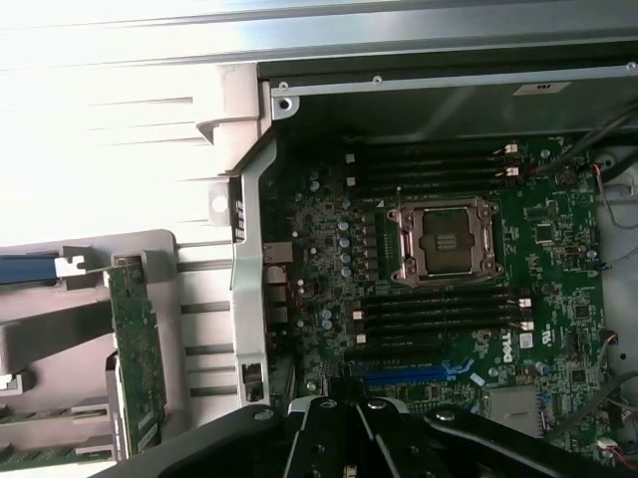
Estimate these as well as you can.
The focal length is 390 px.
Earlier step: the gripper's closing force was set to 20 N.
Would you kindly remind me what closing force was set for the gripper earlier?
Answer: The gripper's closing force was set to 20 N.
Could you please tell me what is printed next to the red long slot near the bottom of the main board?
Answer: The long slot is blue, not red.
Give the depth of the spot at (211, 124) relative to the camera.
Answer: about 8.3 in
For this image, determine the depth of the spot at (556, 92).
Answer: about 10.1 in
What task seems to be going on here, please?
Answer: The robot or hand-held gripper appears to be working on the inside of an opened computer, perhaps to take it apart or assemble it.
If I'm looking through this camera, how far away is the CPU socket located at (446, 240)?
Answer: about 13.9 in
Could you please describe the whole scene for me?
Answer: The view looks down into an open metal computer chassis with a green circuit board inside, partly in shadow. A smaller green card lies to the left beside grey and blue parts, and the left side is very brightly lit. Dark gripper parts reach in from the bottom edge.
